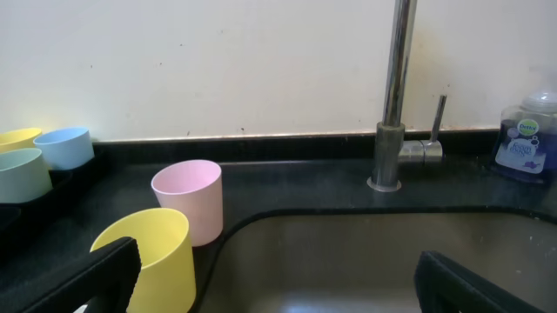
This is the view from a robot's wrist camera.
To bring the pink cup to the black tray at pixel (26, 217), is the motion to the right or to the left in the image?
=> left
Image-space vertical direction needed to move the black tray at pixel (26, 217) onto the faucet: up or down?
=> up
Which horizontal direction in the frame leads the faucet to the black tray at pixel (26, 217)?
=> left
